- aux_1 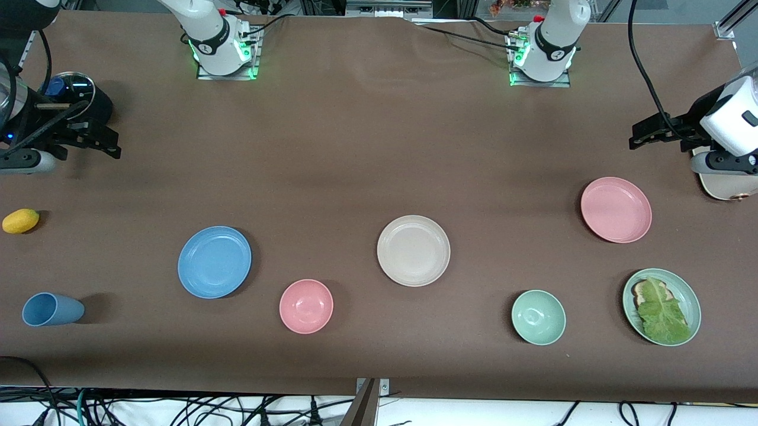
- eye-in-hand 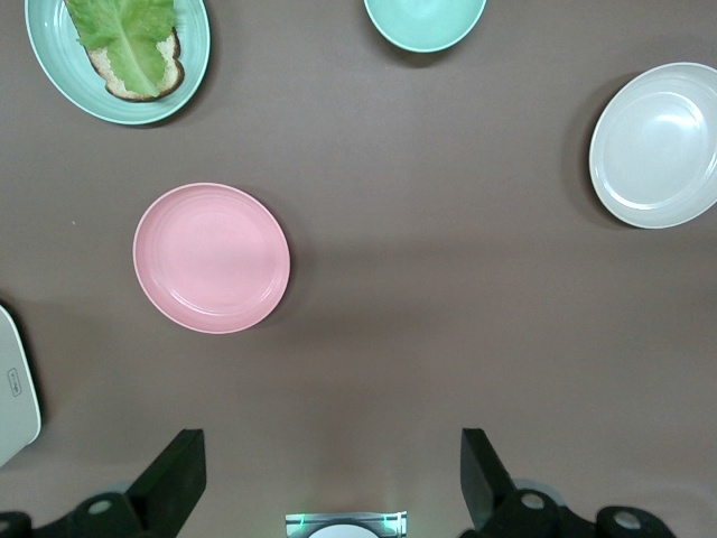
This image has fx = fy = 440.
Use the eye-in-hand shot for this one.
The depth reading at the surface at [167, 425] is 638 millimeters.
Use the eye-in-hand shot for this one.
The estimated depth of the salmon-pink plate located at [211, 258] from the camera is 572 millimeters.
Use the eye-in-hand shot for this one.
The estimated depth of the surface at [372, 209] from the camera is 563 millimeters.
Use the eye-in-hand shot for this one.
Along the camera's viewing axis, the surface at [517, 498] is 106 millimeters out.
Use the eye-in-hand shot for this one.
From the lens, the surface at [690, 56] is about 523 millimeters away.
